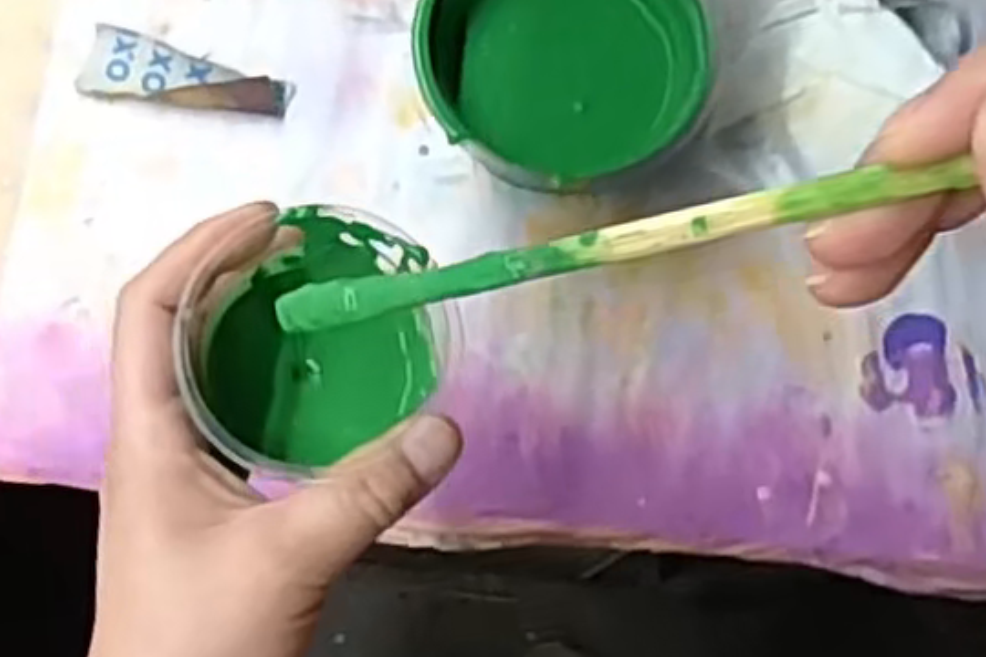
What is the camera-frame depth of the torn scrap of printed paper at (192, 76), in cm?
53.9
